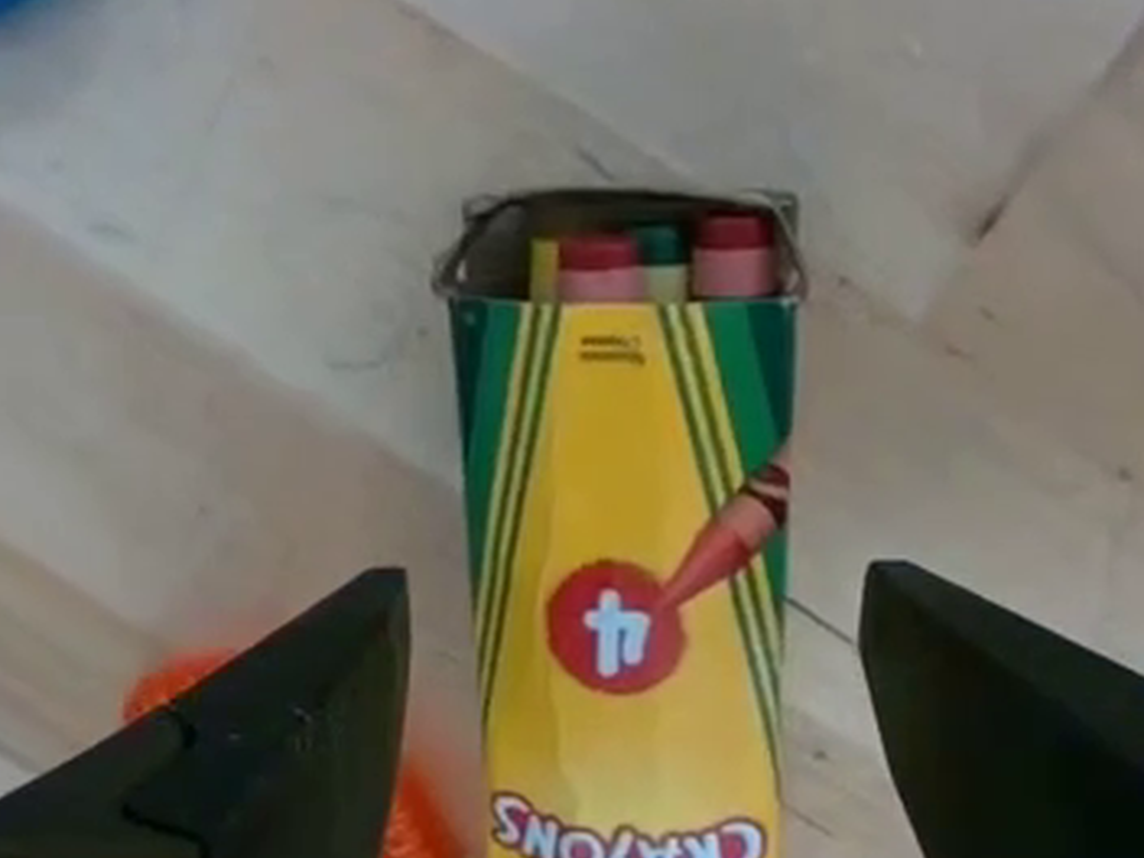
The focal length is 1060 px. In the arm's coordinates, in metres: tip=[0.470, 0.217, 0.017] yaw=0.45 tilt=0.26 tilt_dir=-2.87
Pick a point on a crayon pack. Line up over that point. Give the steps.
Crayon pack: at (625, 648)
Going straight down, the gripper lands at: (662, 622)
Error right in the picture ≈ -0.004 m
Error up in the picture ≈ -0.003 m
Picture right, in the arm's axes = (cos(yaw), sin(yaw)) = (cos(0.45), sin(0.45)) = (0.900, 0.435)
Picture up, in the arm's axes = (-sin(yaw), cos(yaw)) = (-0.435, 0.900)
Move = error right × picture right + error up × picture up = -0.004 × (0.900, 0.435) + (-0.003) × (-0.435, 0.900) = (-0.002, -0.004) m
Target = tip + move = (0.470, 0.217) + (-0.002, -0.004) = (0.468, 0.213) m
Distance to move = √((-0.002)² + (-0.004)²) = 0.004 m
Lined up before moving (within 0.02 m)? 0.004 < 0.02, so yes
